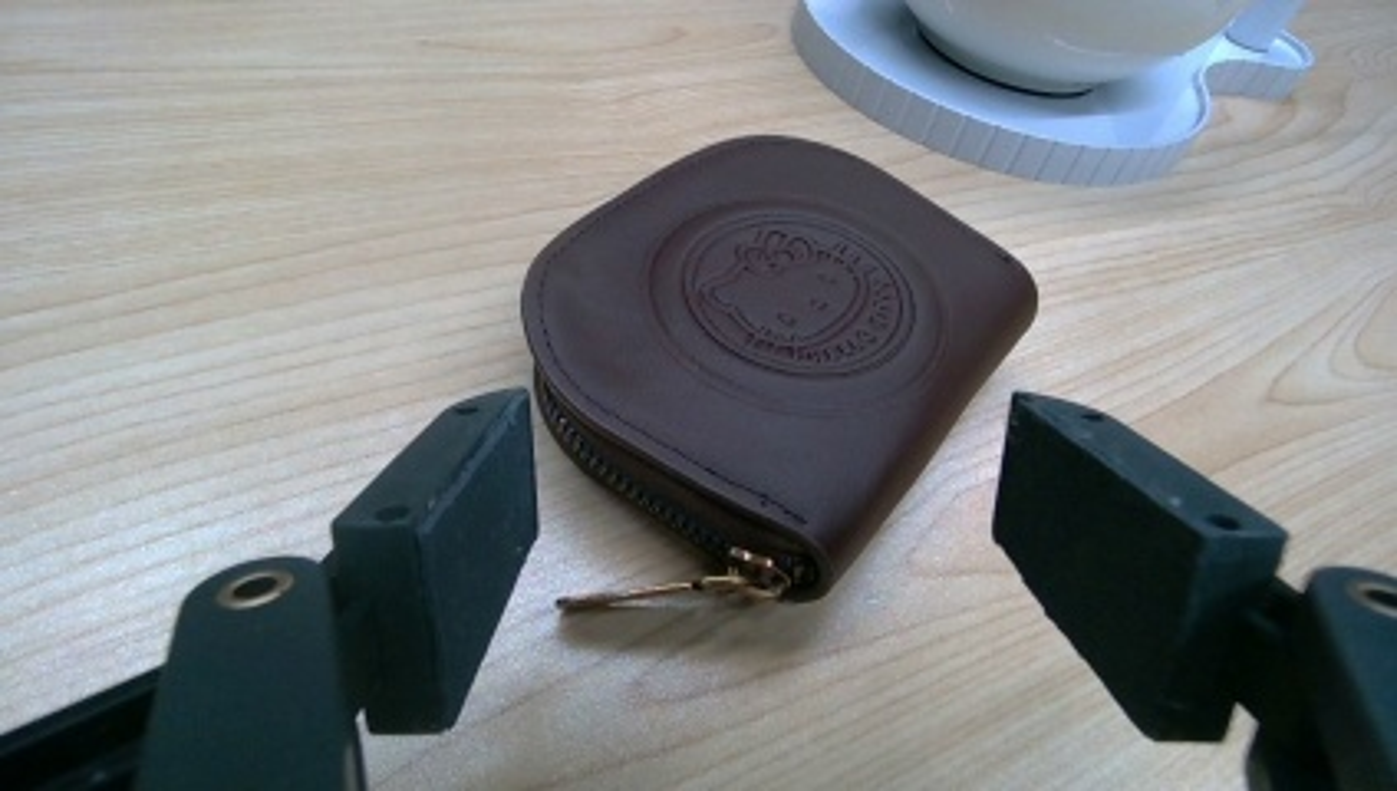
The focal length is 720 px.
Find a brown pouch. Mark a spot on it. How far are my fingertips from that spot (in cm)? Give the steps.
Where the fingertips would meet: at (759, 443), depth ≈ 11.4 cm
Brown pouch: at (779, 318), depth ≈ 14.6 cm
Ahead = object depth - fingertip depth = 14.6 - 11.4 = 3.2 cm
Right of the fingertips ≈ 0.7 cm
Down from the fingertips ≈ -2.3 cm
Total distance = √(ahead² + right² + down²) = √(3.2² + 0.7² + (-2.3)²) = 4.0 cm
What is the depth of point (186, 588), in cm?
11.9
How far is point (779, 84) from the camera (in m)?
0.264
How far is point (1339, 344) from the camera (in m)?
0.215
